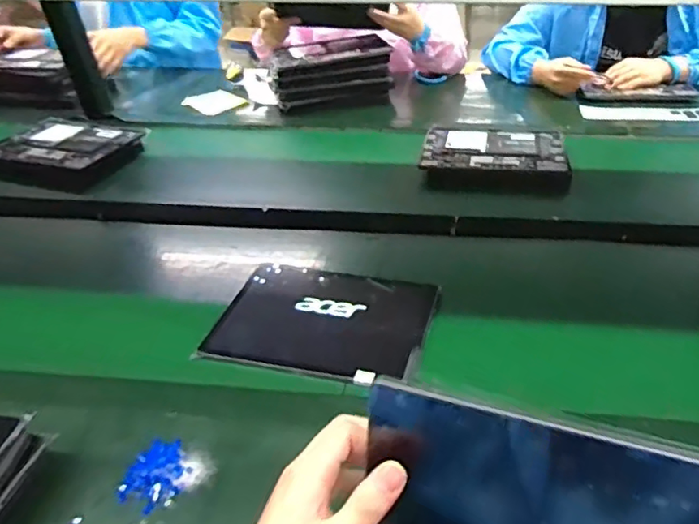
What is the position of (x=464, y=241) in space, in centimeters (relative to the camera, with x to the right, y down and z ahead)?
(17.5, -3.3, 81.1)

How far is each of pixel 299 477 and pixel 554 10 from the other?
1328mm

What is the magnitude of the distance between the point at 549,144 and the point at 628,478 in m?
0.594

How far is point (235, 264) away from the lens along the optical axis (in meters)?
0.833

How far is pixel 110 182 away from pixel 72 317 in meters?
0.396

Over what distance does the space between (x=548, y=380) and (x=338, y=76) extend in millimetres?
851

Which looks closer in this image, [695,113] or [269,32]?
[695,113]

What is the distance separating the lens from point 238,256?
849 mm

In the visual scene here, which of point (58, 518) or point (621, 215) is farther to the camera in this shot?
point (621, 215)

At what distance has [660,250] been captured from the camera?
717 millimetres

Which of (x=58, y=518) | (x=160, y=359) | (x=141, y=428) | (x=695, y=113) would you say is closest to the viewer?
(x=58, y=518)

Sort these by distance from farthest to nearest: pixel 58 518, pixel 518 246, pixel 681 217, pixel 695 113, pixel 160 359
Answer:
1. pixel 695 113
2. pixel 681 217
3. pixel 518 246
4. pixel 160 359
5. pixel 58 518

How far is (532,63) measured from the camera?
1.230 m

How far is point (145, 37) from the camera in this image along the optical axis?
1509 mm

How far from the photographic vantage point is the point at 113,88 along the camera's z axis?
1.545m

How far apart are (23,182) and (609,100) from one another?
1.202 metres

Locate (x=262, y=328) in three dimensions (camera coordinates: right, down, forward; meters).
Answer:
(-0.099, 0.077, 0.711)

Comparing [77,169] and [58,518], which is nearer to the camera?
[58,518]

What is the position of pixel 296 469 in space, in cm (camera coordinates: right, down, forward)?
(-2.9, 12.5, 36.8)

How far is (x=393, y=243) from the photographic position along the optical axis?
82.9 centimetres

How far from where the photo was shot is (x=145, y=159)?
114.2 cm

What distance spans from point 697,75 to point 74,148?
1.354m

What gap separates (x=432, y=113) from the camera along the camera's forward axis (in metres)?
1.336
